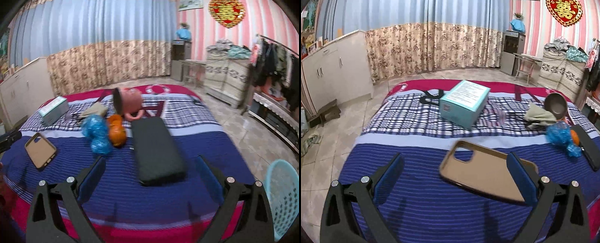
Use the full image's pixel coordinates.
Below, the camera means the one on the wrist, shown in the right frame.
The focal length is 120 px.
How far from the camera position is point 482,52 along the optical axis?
7.660 ft

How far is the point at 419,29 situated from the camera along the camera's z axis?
160.0 cm

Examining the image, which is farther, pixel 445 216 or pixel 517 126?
pixel 517 126

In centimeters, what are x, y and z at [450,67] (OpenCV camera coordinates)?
(0.4, -107.0, 233.3)

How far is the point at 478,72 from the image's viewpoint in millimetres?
2352

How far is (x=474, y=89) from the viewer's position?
263 mm

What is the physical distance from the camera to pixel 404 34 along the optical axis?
1562 mm

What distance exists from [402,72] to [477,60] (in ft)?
5.120

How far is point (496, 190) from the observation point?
0.144m

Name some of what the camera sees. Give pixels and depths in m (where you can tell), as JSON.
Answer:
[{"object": "low stool", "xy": [324, 115]}, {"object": "beige cloth", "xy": [538, 115], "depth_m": 0.235}, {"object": "teal box", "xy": [465, 104], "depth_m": 0.220}, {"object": "crumpled blue wrapper", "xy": [560, 134], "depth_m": 0.178}, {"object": "black strap", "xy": [431, 97], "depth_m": 0.309}, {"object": "orange wrapper", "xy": [575, 139]}]

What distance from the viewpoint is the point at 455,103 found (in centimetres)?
22.1

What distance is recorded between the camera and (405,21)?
140.9cm

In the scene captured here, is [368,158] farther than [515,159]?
Yes

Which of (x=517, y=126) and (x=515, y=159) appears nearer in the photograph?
(x=515, y=159)

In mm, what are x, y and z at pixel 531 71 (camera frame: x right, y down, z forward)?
(1621, -1009, 1993)

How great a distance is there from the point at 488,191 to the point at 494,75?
2.466 meters

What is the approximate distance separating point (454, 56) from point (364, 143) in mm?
2426

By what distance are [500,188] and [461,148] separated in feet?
0.296
